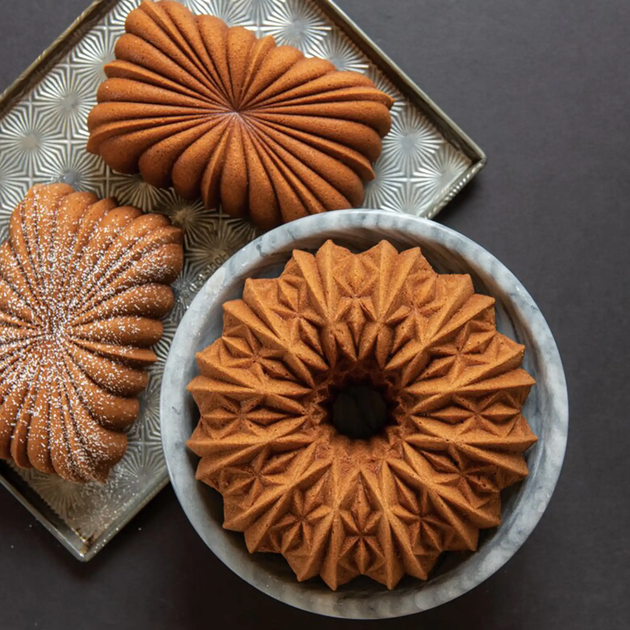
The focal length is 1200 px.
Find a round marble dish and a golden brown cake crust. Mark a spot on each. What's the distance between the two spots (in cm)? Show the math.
Round marble dish: at (506, 320), depth: about 87.4 cm
Golden brown cake crust: at (387, 468), depth: about 80.6 cm
Gap across the image: about 13.4 cm
Depth gap = 87.4 - 80.6 = 6.8 cm
Distance = sqrt(gap across the image^2 + depth gap^2) = sqrt(13.4^2 + 6.8^2) = 15.0 cm
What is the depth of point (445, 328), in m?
0.808
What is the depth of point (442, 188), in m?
1.001
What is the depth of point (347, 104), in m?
0.942
